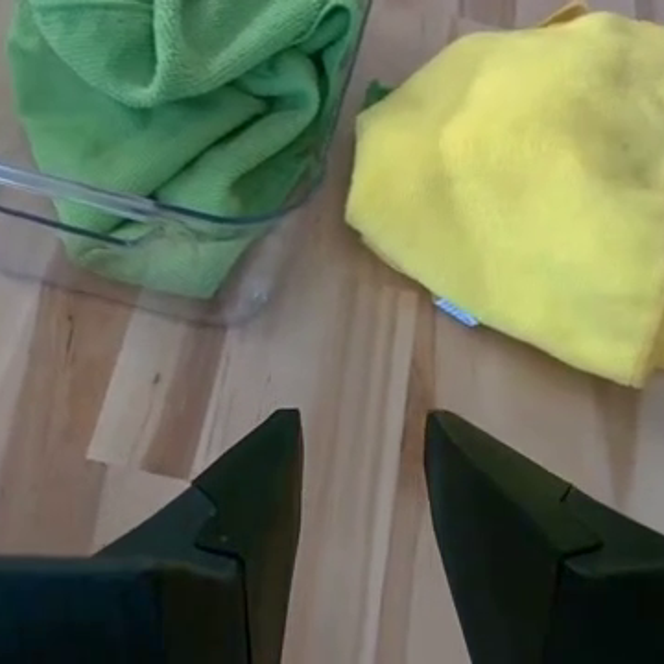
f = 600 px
**Need to know: does aligning with the green towel near (177,91) require a leftward move of the jaws?
(1) Yes
(2) No**
(1) Yes

**What's the fingertip-to-target distance if the target is the yellow microfiber towel near (563,192)?
(1) 188 mm
(2) 399 mm
(3) 88 mm**
(1) 188 mm

**Tell me the up/down offset of the green towel near (177,91) relative to the end effector's line of sight in the wrist image.
(1) up: 67 mm
(2) down: 67 mm**
(1) up: 67 mm

